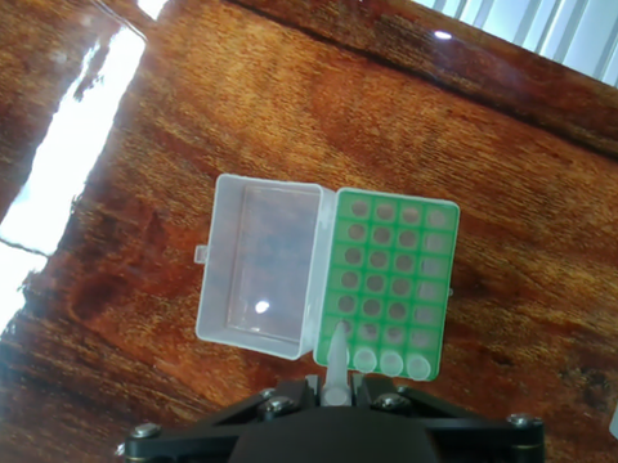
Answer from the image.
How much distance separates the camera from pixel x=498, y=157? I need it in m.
0.526
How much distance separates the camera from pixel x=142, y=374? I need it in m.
0.547
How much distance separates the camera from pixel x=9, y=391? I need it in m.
0.554
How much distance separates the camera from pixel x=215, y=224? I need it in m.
0.446
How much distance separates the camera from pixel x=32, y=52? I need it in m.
0.546
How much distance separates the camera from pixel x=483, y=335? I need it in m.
0.530
